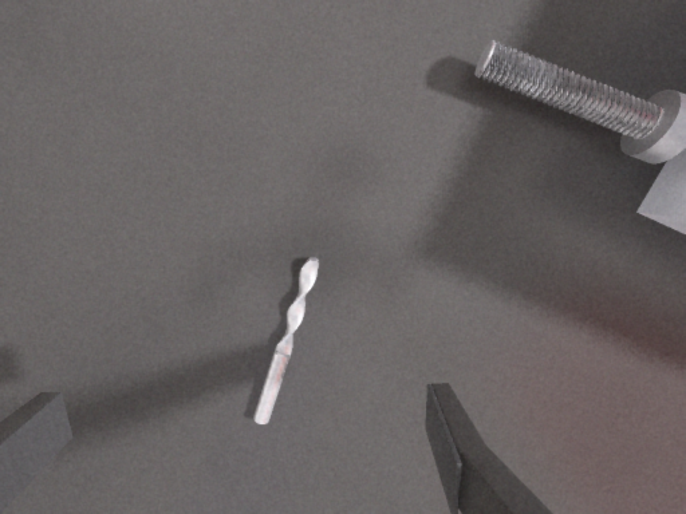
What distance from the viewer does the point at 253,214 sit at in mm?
153

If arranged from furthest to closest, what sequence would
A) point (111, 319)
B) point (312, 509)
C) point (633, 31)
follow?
point (312, 509) → point (111, 319) → point (633, 31)

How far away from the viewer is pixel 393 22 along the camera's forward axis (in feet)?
0.45

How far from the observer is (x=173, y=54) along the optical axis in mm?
140

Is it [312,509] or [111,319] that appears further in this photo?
[312,509]

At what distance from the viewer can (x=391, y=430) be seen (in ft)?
0.57

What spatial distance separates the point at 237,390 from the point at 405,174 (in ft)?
0.38

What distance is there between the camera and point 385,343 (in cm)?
16.4

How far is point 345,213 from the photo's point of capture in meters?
0.15

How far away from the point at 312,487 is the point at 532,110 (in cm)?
18.8

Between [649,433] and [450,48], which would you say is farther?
[649,433]

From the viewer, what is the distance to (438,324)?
162 mm

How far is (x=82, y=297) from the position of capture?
0.16 metres

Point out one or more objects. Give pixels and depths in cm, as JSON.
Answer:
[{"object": "bolt", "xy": [594, 102], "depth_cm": 12.8}]

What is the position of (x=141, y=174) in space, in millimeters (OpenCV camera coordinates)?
(-79, -32, 149)

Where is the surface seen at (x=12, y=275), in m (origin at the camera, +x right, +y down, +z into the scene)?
(-0.137, 0.007, 0.159)

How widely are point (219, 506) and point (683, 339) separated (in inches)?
8.73

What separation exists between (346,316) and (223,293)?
5.2cm
